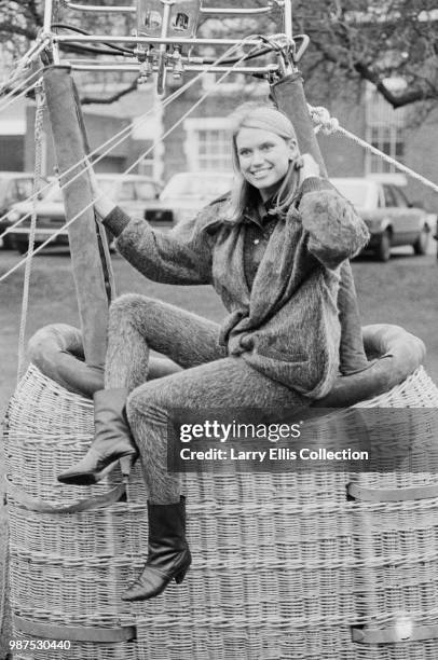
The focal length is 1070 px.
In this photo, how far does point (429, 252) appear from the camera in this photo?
68.4 ft

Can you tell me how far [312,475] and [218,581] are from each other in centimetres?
40

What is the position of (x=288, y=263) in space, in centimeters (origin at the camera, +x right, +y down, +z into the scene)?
(19, -18, 286)

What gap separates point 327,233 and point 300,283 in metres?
0.21

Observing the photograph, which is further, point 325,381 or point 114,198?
point 114,198

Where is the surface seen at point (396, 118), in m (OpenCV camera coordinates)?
(4.89, -5.84, 29.52)

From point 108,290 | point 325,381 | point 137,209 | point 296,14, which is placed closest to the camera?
point 325,381

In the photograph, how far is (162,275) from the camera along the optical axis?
331 centimetres

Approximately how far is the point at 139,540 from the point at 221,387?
499 millimetres

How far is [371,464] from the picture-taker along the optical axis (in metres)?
2.97

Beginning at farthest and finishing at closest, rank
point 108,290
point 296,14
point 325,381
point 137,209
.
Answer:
1. point 137,209
2. point 296,14
3. point 108,290
4. point 325,381

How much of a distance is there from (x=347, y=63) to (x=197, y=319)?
814cm

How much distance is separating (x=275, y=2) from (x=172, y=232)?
102cm

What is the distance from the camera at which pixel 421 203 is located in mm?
20672

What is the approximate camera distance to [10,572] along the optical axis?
10.4ft

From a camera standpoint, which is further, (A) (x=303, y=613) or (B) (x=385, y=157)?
(B) (x=385, y=157)

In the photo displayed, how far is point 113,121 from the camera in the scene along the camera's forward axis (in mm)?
31438

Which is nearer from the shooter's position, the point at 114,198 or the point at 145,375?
the point at 145,375

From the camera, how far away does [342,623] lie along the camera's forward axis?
9.90 ft

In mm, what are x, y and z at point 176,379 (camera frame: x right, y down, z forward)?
(-115, 132, 2881)

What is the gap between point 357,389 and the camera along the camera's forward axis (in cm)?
297

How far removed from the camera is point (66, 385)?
3.06 m

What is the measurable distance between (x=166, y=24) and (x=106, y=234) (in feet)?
2.37
